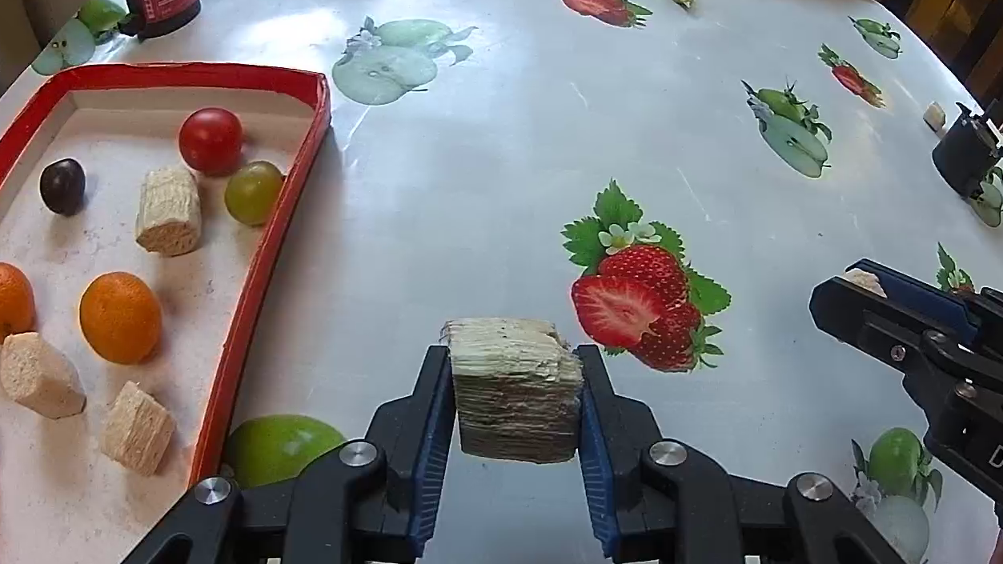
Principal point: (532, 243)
What is the position of the green grape expressed in the camera frame? Axes: x right, y down, z forward. Answer in mm.
(-106, -17, 183)
Give three numbers, x, y, z, in mm: the position of the pale sugarcane chunk relative to the camera, with axes x right, y down, z forward.
(1, 33, 98)
